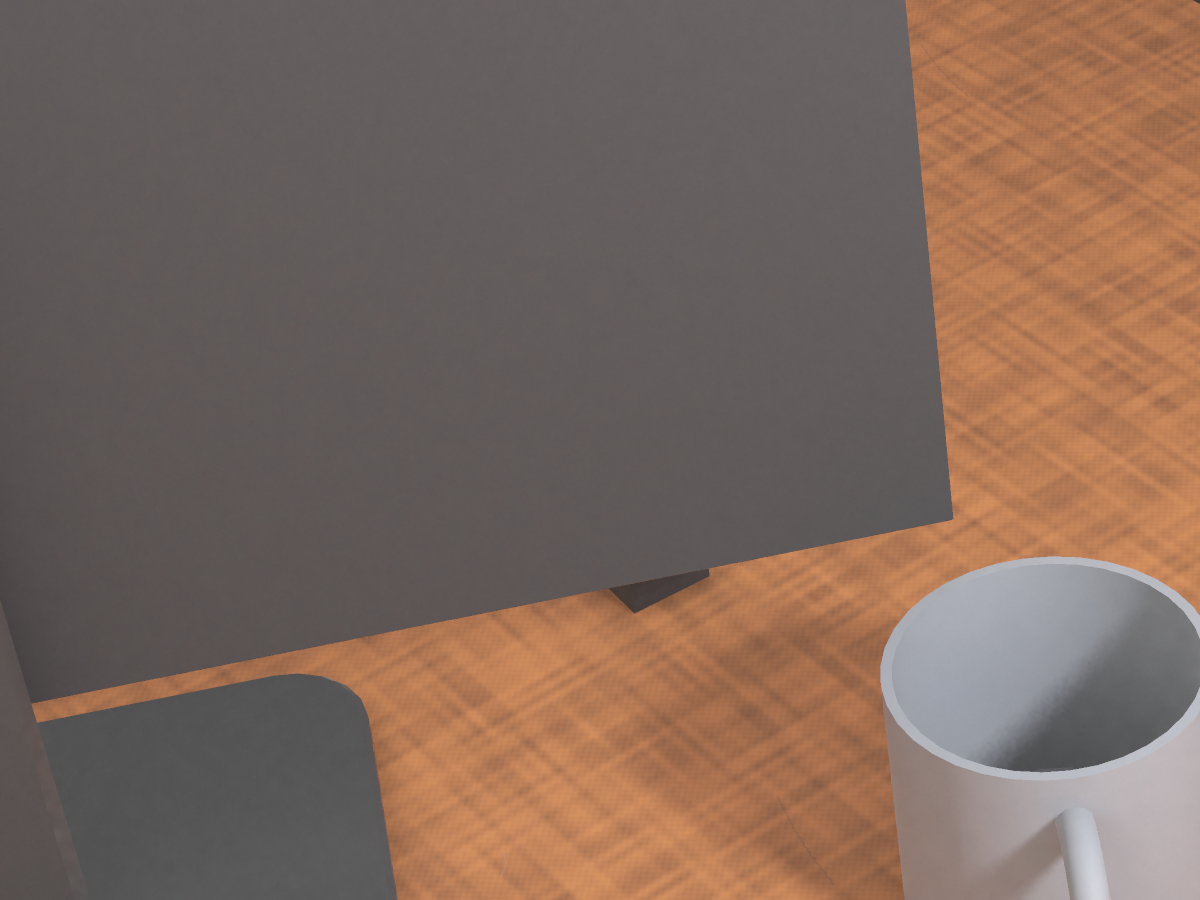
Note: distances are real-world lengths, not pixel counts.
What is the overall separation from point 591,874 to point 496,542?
11.4 centimetres

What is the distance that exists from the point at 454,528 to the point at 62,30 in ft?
0.590

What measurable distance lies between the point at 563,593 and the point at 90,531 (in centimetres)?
12.7

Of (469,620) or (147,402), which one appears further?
(469,620)

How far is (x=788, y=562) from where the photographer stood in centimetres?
113.2

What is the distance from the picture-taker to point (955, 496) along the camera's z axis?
1.147 metres

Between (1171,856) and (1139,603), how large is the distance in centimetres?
7.1

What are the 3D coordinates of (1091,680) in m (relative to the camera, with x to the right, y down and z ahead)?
(0.134, 0.063, 1.019)

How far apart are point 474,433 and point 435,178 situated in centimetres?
7.8

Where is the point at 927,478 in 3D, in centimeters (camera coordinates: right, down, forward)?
(8.6, 0.7, 98.7)

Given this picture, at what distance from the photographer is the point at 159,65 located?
87.7cm

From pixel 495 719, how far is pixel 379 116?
25.5cm

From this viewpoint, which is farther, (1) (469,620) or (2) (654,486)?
(1) (469,620)

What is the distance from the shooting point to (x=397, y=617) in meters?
0.988

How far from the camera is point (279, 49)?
0.879m

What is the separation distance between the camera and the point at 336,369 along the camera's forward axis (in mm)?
937

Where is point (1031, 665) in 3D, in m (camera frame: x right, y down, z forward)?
(0.117, 0.059, 1.019)

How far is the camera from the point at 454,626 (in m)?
1.129

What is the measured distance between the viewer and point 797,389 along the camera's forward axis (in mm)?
963

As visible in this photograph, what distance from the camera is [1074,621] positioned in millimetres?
1007
